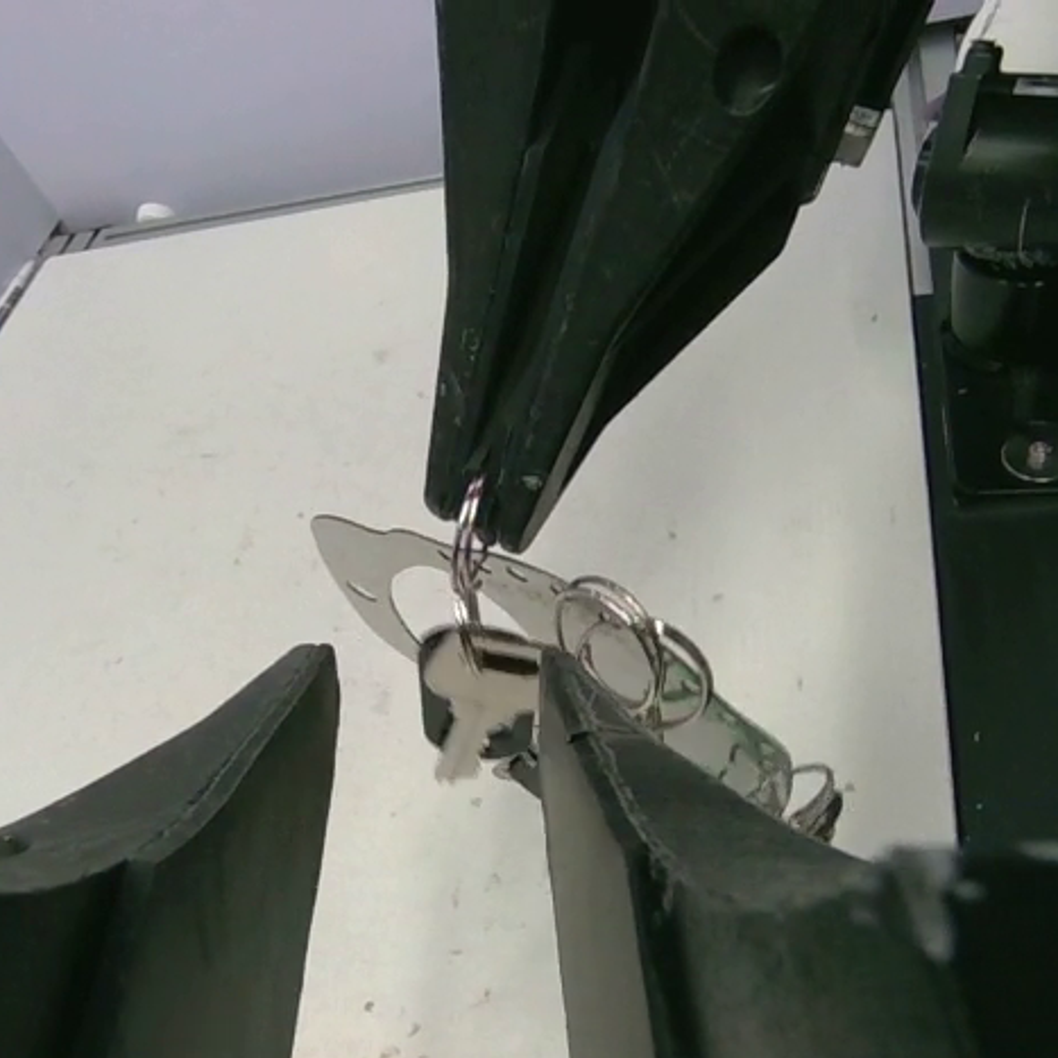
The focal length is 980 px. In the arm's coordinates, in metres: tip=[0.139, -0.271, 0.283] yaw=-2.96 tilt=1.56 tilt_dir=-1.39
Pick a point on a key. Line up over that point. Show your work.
Key: at (490, 685)
Where the gripper would land: (488, 754)
Offset right in the image ≈ 0.002 m
Offset up in the image ≈ 0.010 m
Image right, in the arm's axes = (cos(yaw), sin(yaw)) = (cos(-2.96), sin(-2.96)) = (-0.984, -0.181)
Image up, in the arm's axes = (-sin(yaw), cos(yaw)) = (0.181, -0.984)
Move = offset right · image right + offset up · image up = 0.002 · (-0.984, -0.181) + 0.010 · (0.181, -0.984) = (0.000, -0.010) m
New position = tip + move = (0.139, -0.271) + (0.000, -0.010) = (0.139, -0.281) m
Distance to move = √(0.000² + (-0.010)²) = 0.010 m
Lined up before moving (within 0.02 m)? 0.010 < 0.02, so yes
